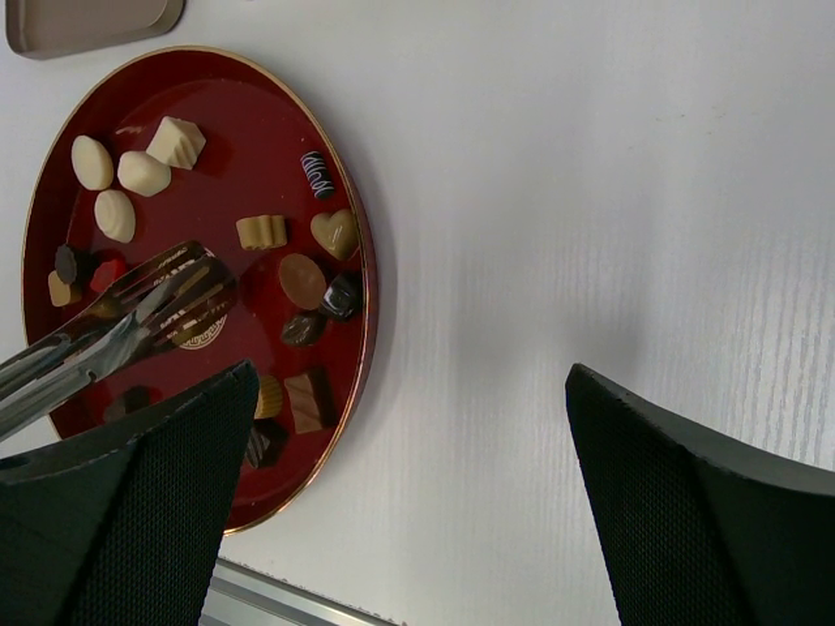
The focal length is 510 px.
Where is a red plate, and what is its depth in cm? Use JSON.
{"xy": [258, 131], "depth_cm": 30.7}
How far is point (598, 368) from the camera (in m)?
0.234
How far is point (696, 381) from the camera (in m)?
0.217
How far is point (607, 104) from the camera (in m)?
0.228
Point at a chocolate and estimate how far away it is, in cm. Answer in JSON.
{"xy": [303, 331], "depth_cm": 28.6}
